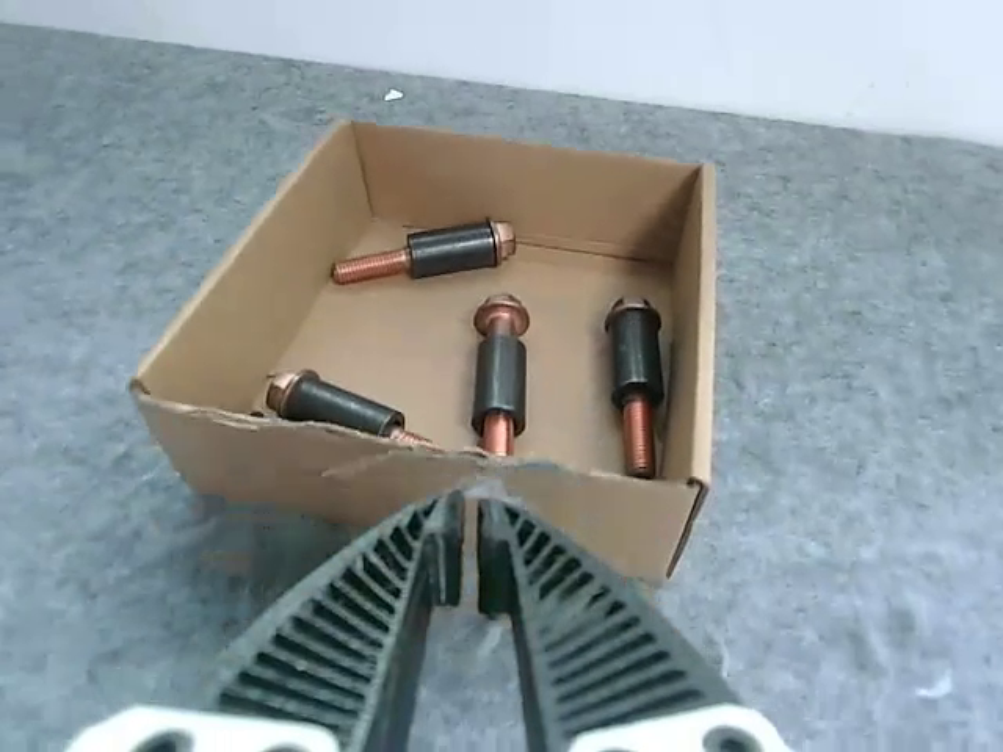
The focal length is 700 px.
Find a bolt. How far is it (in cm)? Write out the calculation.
Location: (632, 320)
Opposite edges: (613, 388), (663, 386)
Apparent size = sqrt((663 - 613)**2 + (388 - 386)**2) = 50 px
Real size ~ 1.7 cm
Depth = focal length * real size / apparent size = 700 * 1.7 / 50 = 23.8 cm
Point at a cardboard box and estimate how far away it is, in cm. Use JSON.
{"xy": [611, 226], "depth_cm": 29.7}
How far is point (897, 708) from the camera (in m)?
0.183
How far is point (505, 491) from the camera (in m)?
0.183
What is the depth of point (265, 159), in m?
0.363
